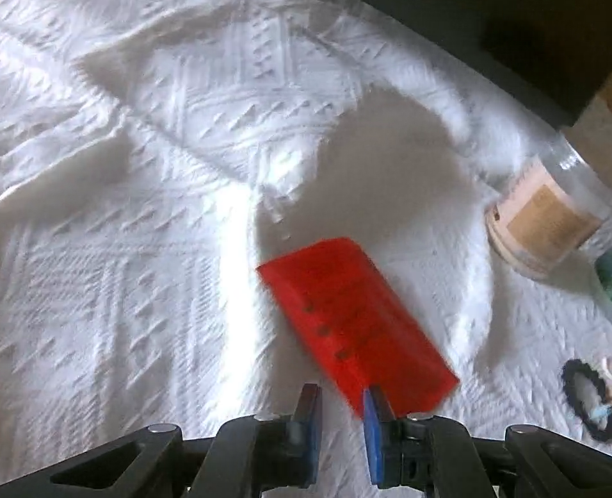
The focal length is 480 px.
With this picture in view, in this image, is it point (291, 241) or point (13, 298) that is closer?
point (13, 298)

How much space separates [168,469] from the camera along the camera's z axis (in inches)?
3.11

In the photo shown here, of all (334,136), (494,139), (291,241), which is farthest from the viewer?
(494,139)

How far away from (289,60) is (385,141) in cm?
9.1

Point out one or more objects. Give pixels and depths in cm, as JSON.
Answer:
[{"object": "scrunchie", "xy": [584, 397], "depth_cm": 27.5}, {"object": "flat red packet", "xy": [356, 322], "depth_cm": 22.4}, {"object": "white textured cloth", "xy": [52, 145], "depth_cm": 23.0}]

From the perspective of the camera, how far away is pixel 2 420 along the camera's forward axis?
141mm

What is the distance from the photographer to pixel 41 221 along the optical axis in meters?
0.203

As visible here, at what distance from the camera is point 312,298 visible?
8.66 inches

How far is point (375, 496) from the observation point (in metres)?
0.180

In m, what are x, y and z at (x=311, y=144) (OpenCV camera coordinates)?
(0.003, -0.060, 0.274)

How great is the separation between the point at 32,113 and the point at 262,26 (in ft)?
0.574

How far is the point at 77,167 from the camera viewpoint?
22.8 cm

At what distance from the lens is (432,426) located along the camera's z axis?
9.6 cm

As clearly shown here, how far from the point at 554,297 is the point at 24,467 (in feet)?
1.193

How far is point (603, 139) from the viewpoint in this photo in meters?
0.428

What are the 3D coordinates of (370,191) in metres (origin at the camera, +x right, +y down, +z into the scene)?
(0.043, -0.039, 0.318)

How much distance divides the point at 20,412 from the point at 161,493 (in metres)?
0.110

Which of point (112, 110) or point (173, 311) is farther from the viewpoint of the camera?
point (112, 110)
